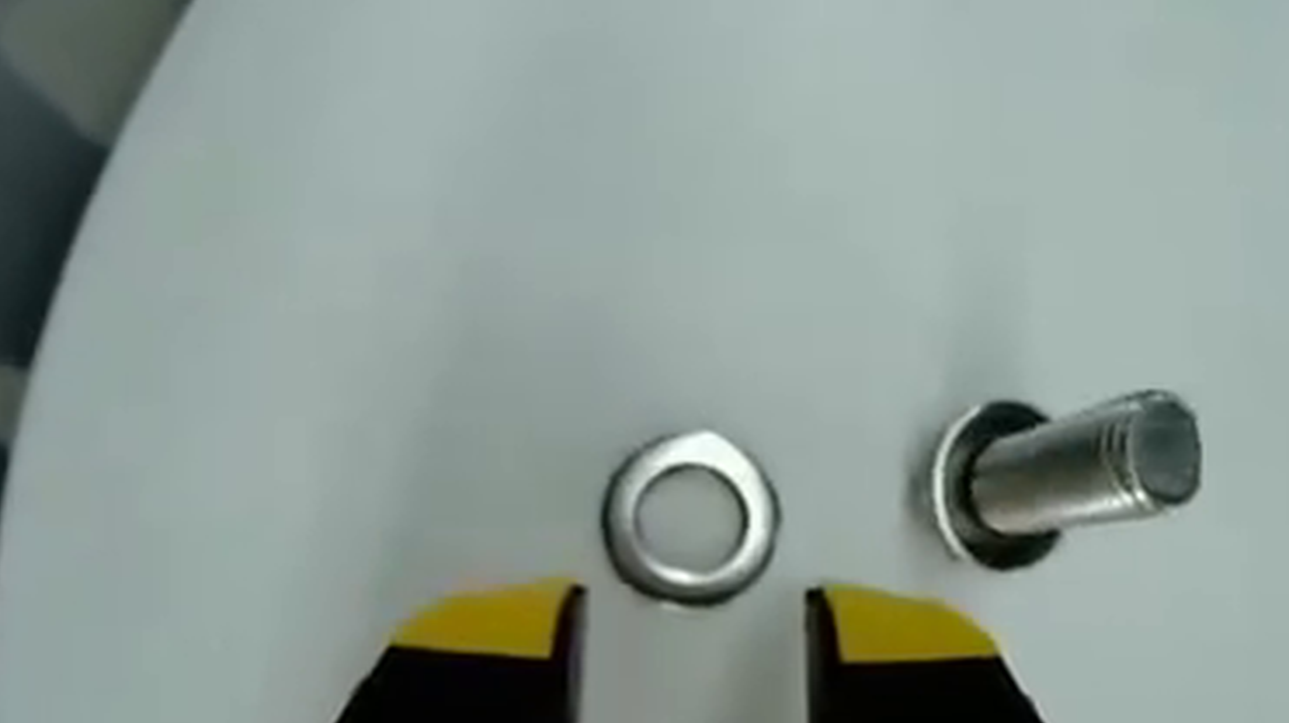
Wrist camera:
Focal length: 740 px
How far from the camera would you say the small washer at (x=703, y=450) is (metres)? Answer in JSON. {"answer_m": 0.145}
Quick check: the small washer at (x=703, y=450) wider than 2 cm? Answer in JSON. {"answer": true}
